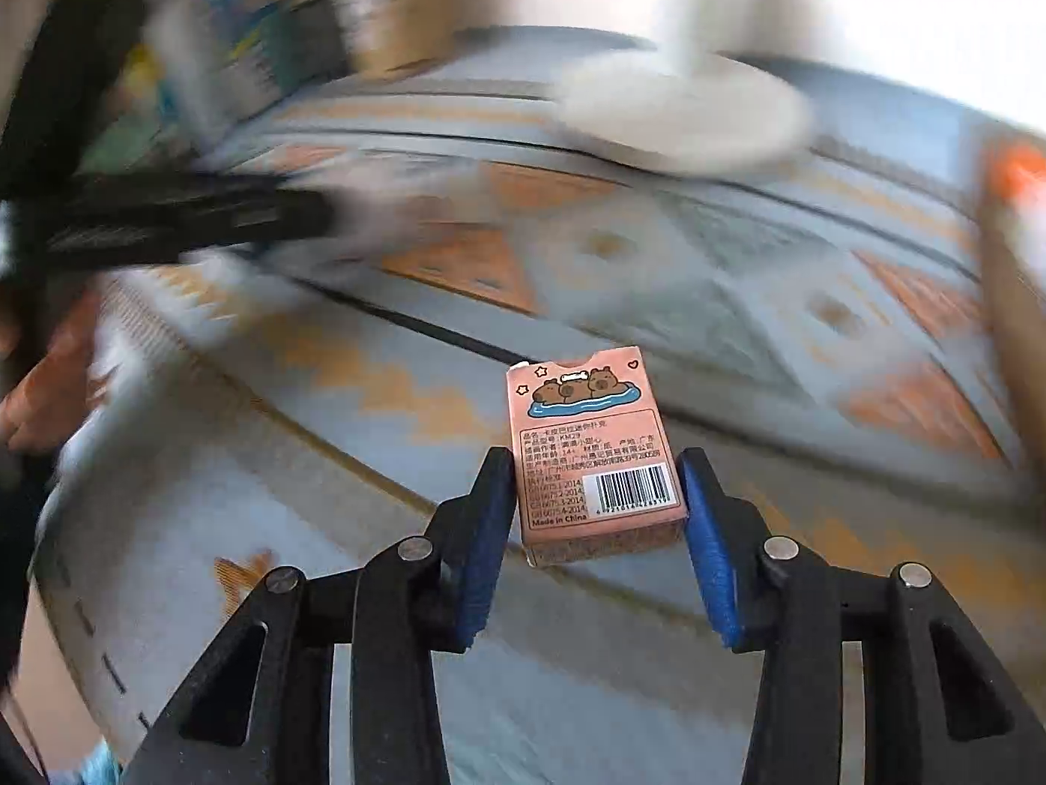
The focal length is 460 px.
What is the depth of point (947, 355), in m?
0.150
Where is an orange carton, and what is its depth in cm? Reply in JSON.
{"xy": [596, 474], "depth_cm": 10.8}
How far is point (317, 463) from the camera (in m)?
0.137
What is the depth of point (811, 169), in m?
0.219
